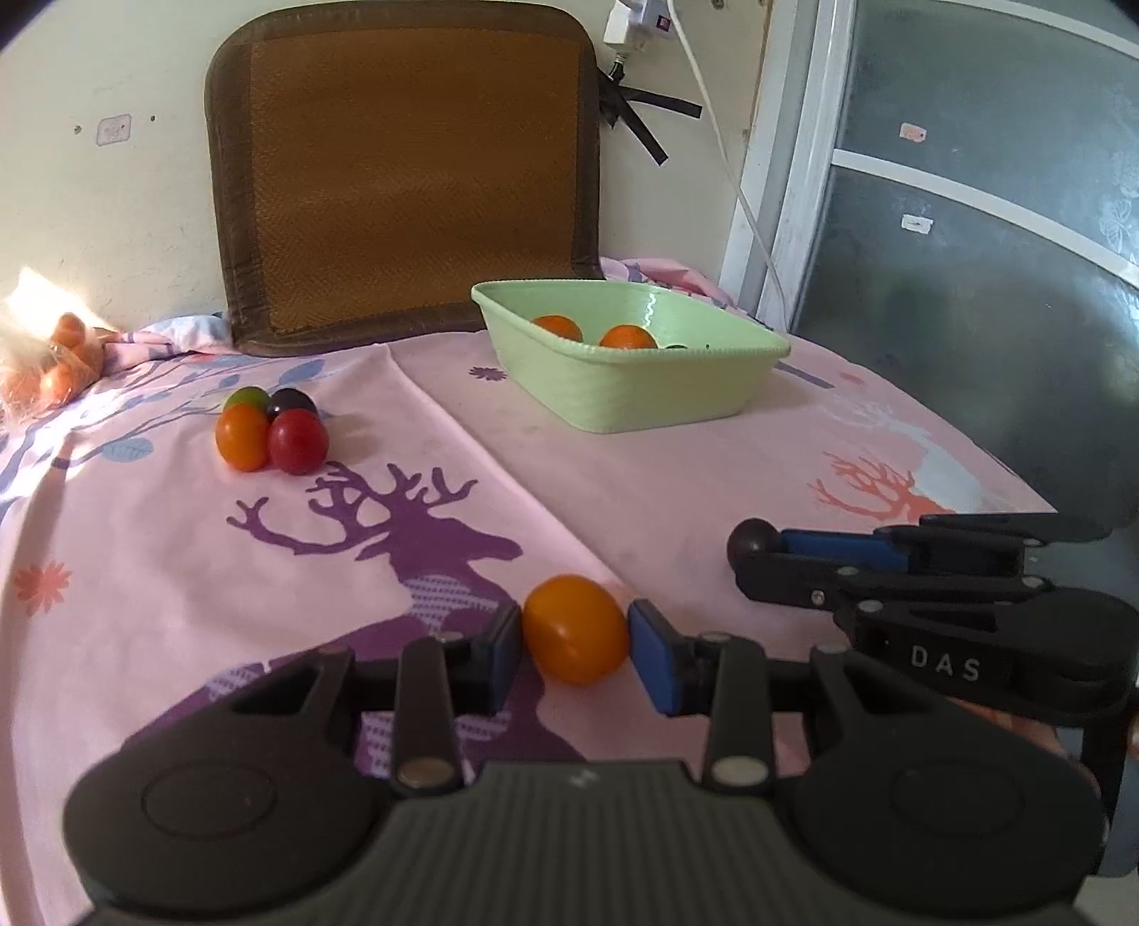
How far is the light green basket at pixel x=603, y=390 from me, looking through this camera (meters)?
~0.266 meters
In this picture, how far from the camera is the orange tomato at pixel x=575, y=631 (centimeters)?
~13.7 centimeters
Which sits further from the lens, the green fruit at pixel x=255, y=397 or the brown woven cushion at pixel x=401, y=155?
The brown woven cushion
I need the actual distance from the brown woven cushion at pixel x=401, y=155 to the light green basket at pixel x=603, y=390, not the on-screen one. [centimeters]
~32.9 centimeters
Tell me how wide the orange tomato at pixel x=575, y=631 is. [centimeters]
~2.8 centimeters
